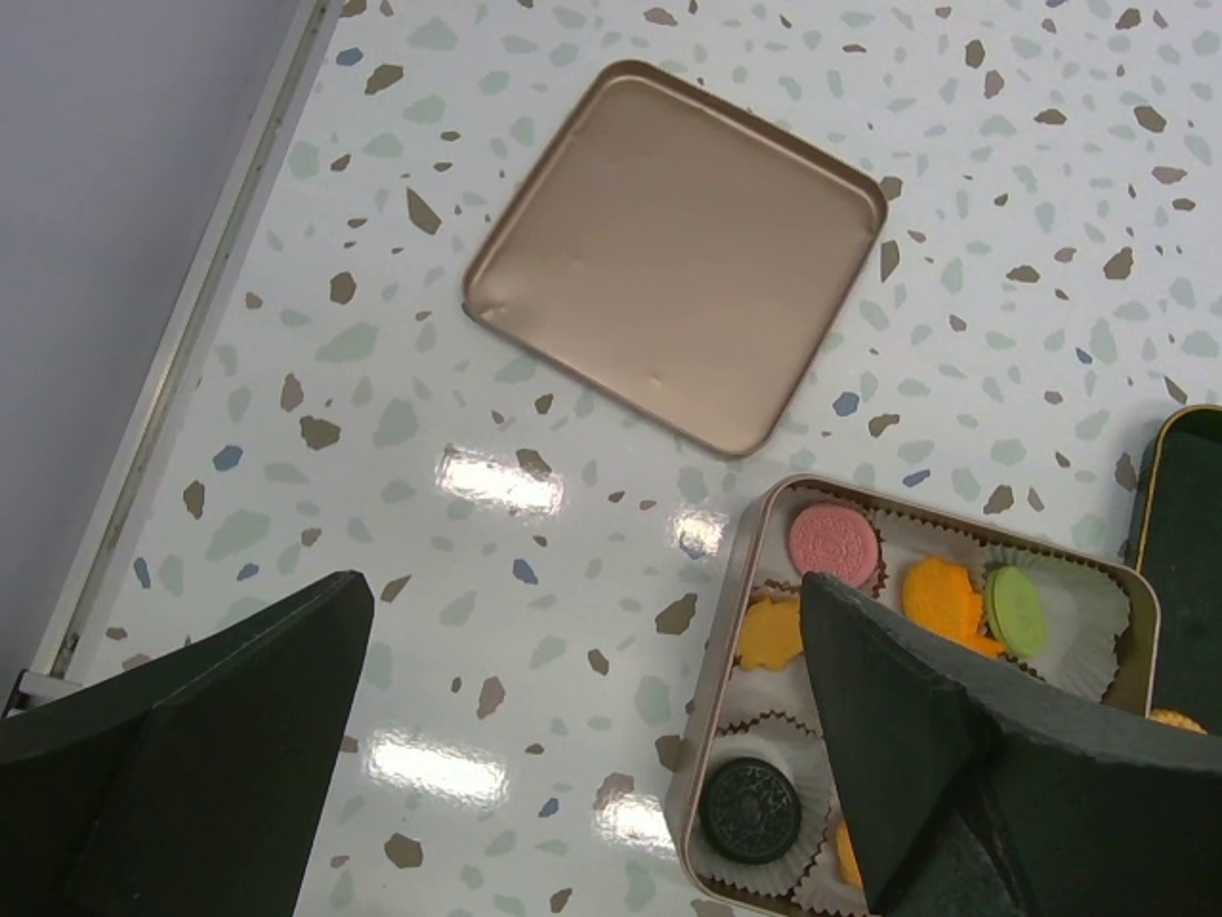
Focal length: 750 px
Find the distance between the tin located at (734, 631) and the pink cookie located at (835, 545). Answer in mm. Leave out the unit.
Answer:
70
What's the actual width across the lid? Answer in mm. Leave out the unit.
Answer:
188
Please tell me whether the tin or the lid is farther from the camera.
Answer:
lid
